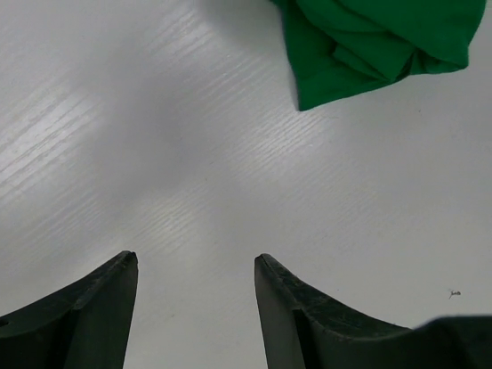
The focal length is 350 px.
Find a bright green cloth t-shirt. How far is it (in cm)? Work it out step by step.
Location: (350, 48)
Edge pixels: (288, 55), (467, 55)
Size in pixels = 467 − 288 = 179 px
Physical size ≈ 10.0 cm
Depth = focal length × physical size ÷ size in pixels = 350 × 10.0 ÷ 179 = 19.6 cm
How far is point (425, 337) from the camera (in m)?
0.04
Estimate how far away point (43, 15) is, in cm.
18.0
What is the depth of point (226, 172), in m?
0.23
